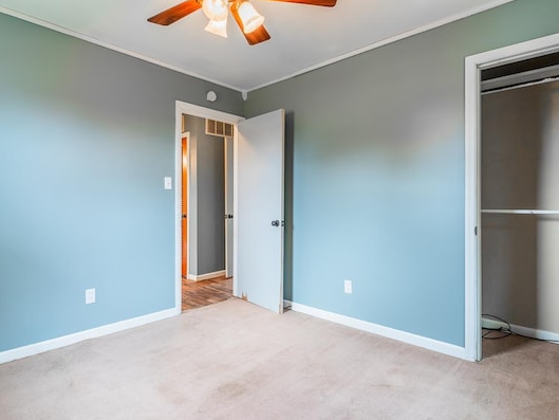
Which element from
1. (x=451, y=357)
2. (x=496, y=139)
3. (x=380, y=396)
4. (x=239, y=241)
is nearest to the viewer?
(x=380, y=396)

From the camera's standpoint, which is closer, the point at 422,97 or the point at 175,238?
the point at 422,97

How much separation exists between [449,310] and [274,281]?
1.61m

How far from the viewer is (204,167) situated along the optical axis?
4.73 meters

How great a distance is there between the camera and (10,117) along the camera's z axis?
2266 millimetres

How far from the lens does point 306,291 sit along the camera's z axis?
332 centimetres

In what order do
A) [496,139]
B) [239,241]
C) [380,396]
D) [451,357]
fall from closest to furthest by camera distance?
[380,396]
[451,357]
[496,139]
[239,241]

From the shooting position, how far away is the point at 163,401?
1.83 meters

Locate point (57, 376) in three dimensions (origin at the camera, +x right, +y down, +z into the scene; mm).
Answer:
(-1435, 1073, 2091)

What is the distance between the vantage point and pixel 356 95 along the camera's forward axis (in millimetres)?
2921

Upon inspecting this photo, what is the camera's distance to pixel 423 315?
254 cm

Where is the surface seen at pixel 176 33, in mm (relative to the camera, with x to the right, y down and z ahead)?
(-813, -1401, 2557)

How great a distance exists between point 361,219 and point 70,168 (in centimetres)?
244

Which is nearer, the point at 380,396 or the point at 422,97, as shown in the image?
the point at 380,396

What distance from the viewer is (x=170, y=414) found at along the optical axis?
1.72 m

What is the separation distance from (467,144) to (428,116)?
14.6 inches

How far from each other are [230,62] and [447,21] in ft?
6.09

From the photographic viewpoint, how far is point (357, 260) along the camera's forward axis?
2.92 meters

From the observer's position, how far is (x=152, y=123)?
3034 mm

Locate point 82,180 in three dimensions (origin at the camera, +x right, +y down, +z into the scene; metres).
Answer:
(-1.59, -0.24, 2.61)

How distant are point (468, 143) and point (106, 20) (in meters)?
2.77

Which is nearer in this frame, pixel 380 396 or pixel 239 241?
pixel 380 396

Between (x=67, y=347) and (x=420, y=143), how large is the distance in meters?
3.16
